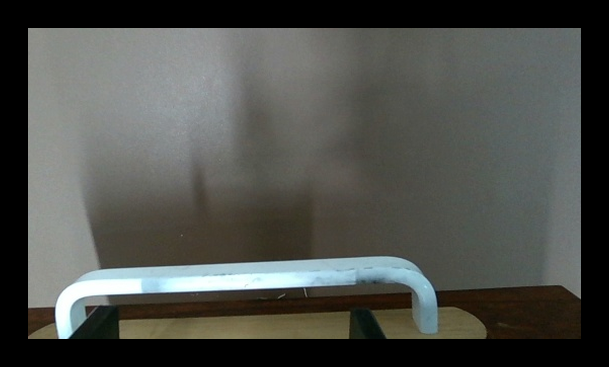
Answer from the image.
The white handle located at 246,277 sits 17cm from the camera.
